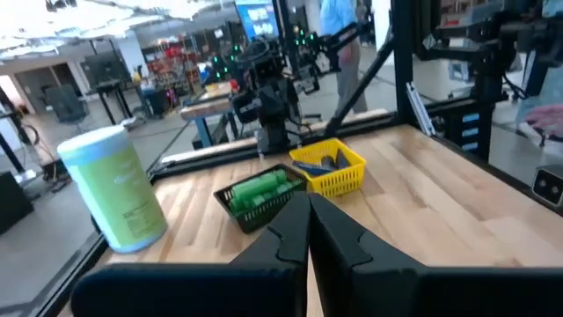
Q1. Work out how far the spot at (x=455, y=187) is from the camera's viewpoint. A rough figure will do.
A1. ~0.5 meters

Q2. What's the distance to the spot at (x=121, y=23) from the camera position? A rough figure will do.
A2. ~4.8 meters

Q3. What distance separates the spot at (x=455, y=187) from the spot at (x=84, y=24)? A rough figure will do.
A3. ~6.0 meters

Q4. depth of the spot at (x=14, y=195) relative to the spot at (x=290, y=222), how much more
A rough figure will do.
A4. ~2.9 meters

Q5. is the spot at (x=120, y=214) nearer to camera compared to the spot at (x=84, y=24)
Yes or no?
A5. yes

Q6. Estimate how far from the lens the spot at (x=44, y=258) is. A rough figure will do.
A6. ~2.2 meters

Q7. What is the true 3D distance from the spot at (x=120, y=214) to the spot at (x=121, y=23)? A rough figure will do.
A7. ~5.5 meters

